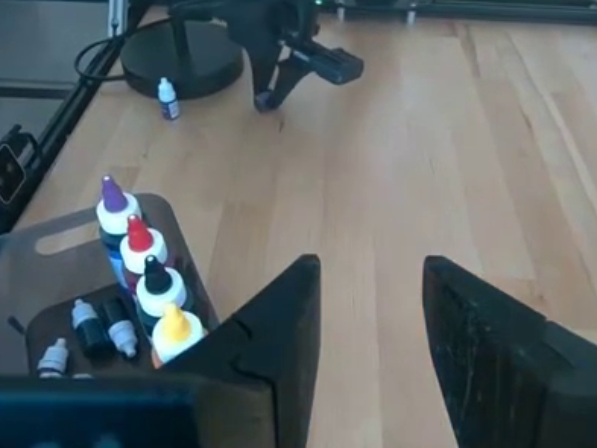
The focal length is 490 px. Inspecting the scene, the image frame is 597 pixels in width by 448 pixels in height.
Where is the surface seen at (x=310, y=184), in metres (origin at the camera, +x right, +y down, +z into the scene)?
(0.013, -0.040, 0.498)

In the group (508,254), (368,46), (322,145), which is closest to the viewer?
(508,254)

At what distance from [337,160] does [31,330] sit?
31.8 cm

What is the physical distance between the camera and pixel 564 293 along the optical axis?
41.2 cm

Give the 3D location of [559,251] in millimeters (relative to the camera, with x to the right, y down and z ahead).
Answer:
(240, 25, 443)

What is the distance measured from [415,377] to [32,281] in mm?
293

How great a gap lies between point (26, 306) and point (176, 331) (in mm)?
184

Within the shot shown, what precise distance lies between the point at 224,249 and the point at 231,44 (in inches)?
12.50

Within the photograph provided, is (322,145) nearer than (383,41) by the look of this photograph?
Yes

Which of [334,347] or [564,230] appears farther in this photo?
[564,230]

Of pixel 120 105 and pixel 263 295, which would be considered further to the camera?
pixel 120 105

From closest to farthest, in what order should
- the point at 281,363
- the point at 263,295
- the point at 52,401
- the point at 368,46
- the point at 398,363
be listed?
the point at 52,401, the point at 281,363, the point at 263,295, the point at 398,363, the point at 368,46

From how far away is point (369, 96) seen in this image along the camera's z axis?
60.3cm

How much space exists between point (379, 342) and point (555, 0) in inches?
26.58

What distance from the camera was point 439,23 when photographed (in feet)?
2.419

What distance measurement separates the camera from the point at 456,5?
737 millimetres

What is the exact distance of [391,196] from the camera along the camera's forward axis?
0.488 meters

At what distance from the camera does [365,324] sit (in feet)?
1.286

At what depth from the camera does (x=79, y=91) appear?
595 millimetres

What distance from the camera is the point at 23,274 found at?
1.205 feet

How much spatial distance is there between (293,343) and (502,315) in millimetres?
33

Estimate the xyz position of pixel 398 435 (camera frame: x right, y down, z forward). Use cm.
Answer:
(6.8, 14.2, 33.5)

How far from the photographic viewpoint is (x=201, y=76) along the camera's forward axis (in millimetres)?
582
